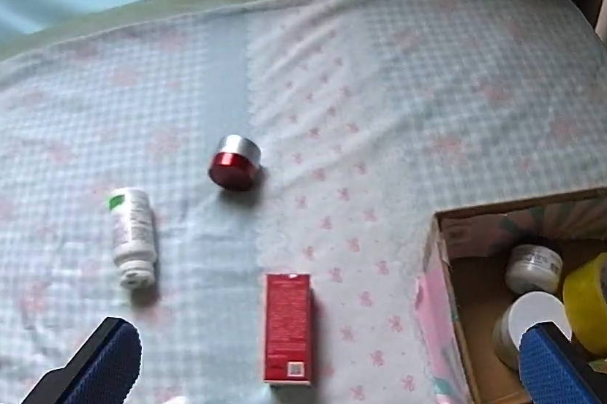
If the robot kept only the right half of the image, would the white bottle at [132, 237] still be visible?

no

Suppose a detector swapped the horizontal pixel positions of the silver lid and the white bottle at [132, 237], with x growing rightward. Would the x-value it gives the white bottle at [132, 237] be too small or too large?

too large

